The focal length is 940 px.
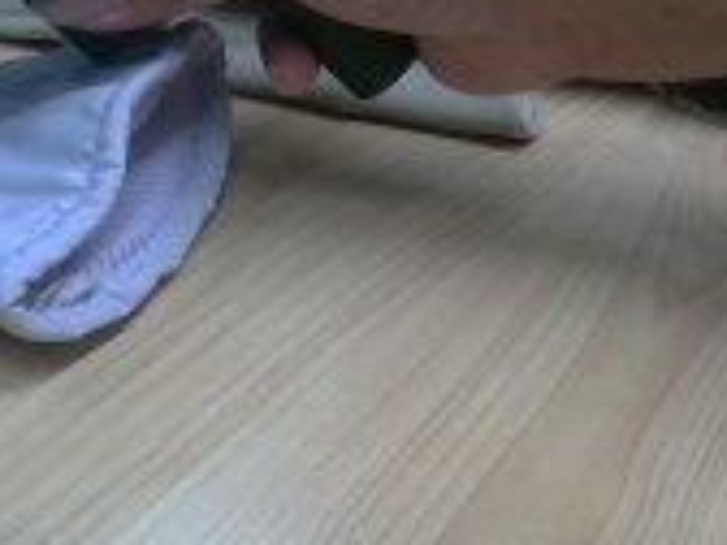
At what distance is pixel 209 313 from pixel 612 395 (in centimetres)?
9.0

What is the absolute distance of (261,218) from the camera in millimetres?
250

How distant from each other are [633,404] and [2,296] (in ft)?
0.431

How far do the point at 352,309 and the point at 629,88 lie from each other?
0.592 feet

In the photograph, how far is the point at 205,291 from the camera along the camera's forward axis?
22.1cm

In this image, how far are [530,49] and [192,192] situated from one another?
0.088 m

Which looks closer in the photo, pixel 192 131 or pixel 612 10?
pixel 612 10

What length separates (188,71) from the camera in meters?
0.233

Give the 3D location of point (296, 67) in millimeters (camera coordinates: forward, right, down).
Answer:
(242, -18, -53)

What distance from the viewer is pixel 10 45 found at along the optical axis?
335mm

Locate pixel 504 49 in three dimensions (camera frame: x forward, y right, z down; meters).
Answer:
(0.219, 0.032, -0.051)

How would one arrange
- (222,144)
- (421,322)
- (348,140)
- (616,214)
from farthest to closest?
(348,140)
(616,214)
(222,144)
(421,322)

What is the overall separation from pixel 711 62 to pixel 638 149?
0.101m

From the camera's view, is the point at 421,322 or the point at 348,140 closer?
the point at 421,322

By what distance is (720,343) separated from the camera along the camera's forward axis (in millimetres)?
224

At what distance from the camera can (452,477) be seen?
17.9cm

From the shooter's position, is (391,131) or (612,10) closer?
(612,10)

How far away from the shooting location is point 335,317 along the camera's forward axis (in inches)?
8.56

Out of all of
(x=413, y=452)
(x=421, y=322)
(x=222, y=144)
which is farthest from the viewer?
(x=222, y=144)

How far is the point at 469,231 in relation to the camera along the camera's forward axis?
0.837ft

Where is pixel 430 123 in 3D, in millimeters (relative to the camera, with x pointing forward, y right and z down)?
(302, 21, -48)

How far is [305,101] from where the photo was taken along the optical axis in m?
0.310

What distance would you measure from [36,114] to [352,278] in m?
0.085
